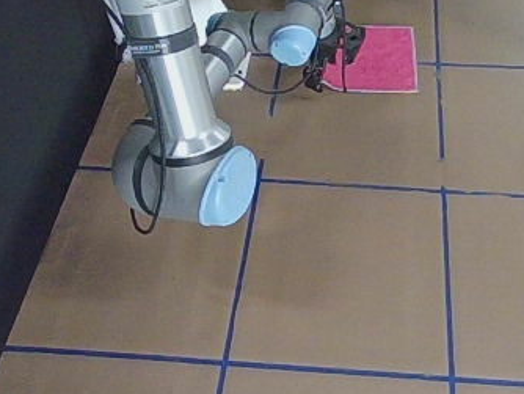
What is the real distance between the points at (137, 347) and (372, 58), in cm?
88.3
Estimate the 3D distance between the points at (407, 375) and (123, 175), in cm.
57.8
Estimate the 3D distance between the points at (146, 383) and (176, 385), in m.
0.052
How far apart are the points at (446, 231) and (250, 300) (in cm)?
41.8
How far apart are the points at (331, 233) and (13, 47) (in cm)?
72.2
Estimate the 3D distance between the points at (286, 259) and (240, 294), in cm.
11.3
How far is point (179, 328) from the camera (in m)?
1.061
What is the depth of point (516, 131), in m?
1.346
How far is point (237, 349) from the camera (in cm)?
104.1
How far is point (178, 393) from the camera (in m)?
0.997
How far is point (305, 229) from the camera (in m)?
1.185
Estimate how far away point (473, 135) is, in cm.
133.5
